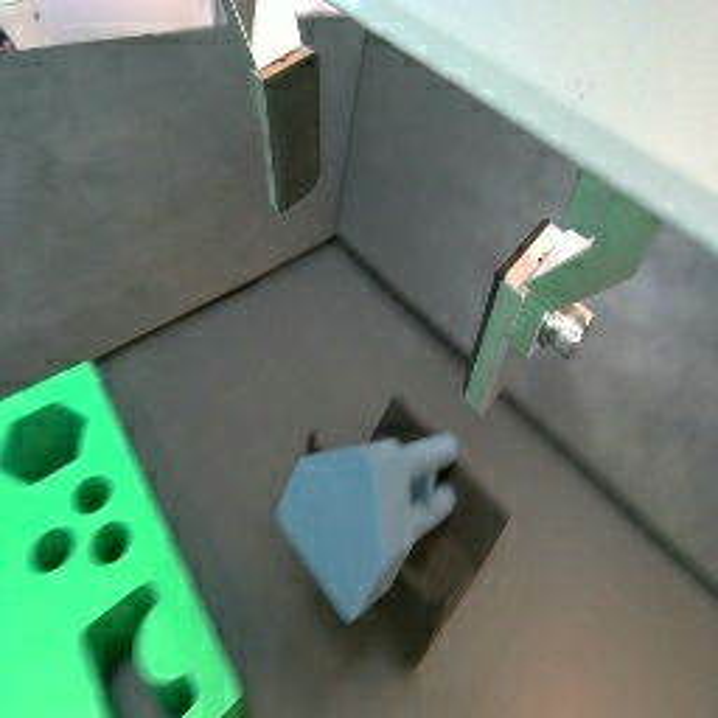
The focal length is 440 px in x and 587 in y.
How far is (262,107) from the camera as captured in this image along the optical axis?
0.14 m

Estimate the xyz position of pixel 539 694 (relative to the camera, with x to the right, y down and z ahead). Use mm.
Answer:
(131, 173, 301)

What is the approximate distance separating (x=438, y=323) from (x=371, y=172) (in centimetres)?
17.8

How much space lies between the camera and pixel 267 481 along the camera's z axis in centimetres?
36.6

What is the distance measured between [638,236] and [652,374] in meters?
0.39

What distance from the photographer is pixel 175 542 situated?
1.068 feet

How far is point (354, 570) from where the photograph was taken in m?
0.22

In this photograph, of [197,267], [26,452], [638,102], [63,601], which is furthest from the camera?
[197,267]

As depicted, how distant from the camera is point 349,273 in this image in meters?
0.54

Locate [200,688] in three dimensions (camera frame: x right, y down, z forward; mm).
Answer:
(-80, 130, 232)

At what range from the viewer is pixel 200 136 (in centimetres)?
46.2

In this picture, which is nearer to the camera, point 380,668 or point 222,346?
point 380,668

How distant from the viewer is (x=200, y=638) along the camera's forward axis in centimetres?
24.5

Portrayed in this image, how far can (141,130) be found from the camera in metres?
0.43

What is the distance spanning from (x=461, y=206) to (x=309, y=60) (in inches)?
15.12

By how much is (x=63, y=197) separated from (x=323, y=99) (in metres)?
0.31

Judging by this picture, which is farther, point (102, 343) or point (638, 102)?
point (102, 343)
